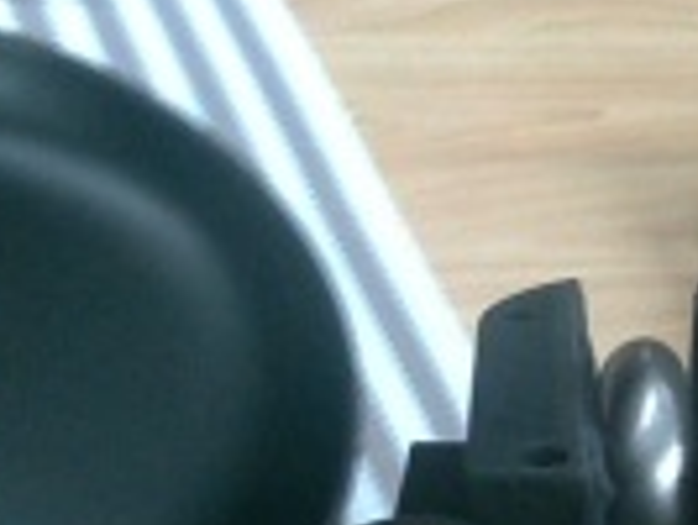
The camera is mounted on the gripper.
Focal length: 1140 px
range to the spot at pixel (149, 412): 0.287 meters
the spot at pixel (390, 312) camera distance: 0.344 meters
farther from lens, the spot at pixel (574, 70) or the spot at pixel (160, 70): the spot at pixel (574, 70)
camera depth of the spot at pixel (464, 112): 0.417 meters
